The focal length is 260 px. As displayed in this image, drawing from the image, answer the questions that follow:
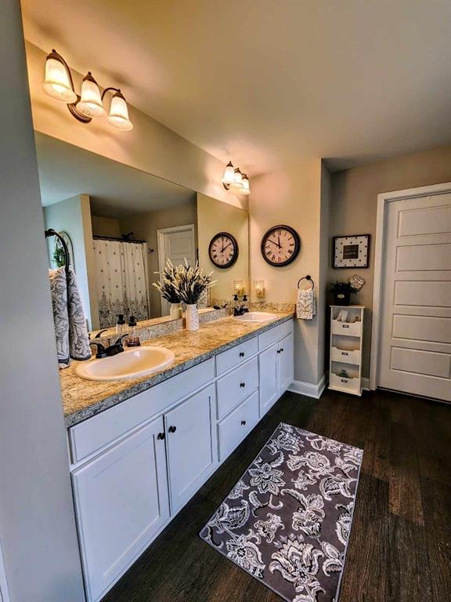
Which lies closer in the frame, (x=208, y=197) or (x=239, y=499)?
(x=239, y=499)

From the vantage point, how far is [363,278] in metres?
2.87

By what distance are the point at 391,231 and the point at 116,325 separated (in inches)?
112

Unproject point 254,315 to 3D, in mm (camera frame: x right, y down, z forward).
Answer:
(314, 159, 2807)

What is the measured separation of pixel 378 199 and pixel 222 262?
177 cm

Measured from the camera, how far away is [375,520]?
56.0 inches

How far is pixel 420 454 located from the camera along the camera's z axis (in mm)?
1919

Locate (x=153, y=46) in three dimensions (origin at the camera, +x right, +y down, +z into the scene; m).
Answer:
(-0.36, -1.25, 1.25)

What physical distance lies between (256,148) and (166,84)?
103 cm

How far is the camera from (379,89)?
1.59 meters

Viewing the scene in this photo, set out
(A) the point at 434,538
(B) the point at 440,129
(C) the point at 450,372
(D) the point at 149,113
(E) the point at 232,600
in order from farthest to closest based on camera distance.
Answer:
(C) the point at 450,372, (B) the point at 440,129, (D) the point at 149,113, (A) the point at 434,538, (E) the point at 232,600

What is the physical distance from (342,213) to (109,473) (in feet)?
10.2

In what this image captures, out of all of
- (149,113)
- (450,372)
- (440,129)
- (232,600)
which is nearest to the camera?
(232,600)

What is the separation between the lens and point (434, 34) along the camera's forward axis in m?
1.23

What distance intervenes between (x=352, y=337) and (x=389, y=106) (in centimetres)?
214

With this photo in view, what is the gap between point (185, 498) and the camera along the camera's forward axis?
1.45 meters

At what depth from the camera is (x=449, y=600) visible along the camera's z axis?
3.51ft

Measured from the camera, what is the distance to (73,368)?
50.5 inches

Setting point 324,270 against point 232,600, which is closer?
point 232,600

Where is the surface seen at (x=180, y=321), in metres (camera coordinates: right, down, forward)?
(-0.38, 0.18, 2.17)

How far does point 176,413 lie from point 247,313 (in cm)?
162

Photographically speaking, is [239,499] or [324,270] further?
[324,270]

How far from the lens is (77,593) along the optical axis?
3.14 ft
